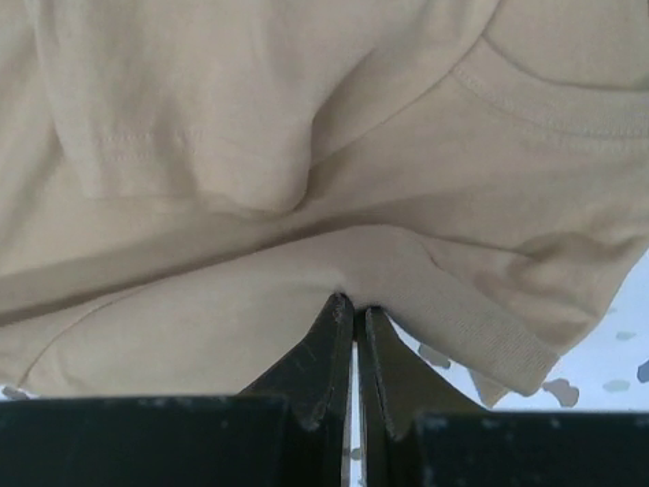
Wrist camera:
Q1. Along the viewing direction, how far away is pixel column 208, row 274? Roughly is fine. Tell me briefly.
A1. The camera sees pixel column 208, row 274 at a depth of 22 cm.

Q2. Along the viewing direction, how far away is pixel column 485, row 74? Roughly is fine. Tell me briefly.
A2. The camera sees pixel column 485, row 74 at a depth of 20 cm.

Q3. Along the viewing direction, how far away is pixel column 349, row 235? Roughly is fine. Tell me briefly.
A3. The camera sees pixel column 349, row 235 at a depth of 20 cm.

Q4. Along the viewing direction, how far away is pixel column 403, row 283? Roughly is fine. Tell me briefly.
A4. The camera sees pixel column 403, row 283 at a depth of 16 cm.

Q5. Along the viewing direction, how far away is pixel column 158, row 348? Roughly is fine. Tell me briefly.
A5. The camera sees pixel column 158, row 348 at a depth of 23 cm.

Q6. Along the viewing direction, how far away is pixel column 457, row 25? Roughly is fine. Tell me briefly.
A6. The camera sees pixel column 457, row 25 at a depth of 20 cm.

